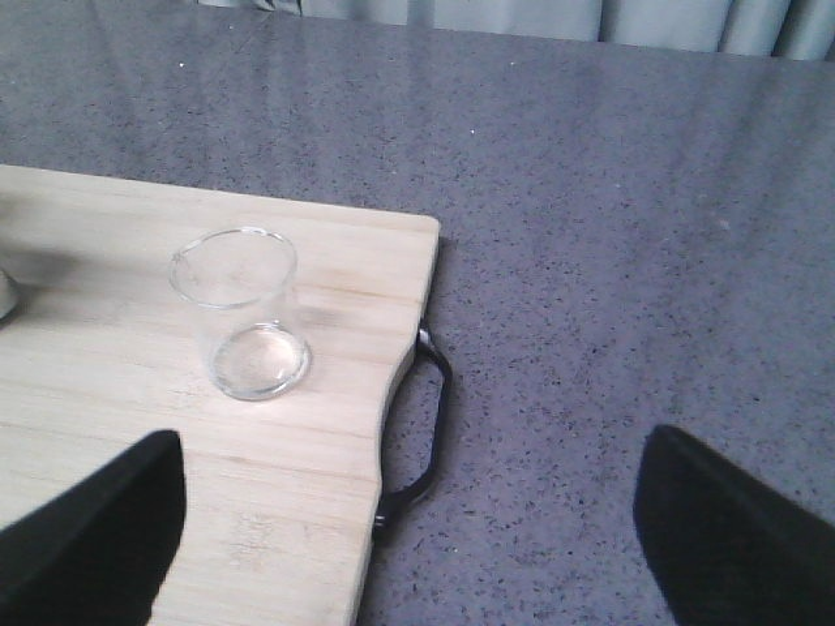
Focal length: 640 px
Question: How much should the end effector move right or left, up or down, and forward or back to get to the black handle?
Answer: Left by 1.1 cm / down by 9.3 cm / forward by 11.0 cm

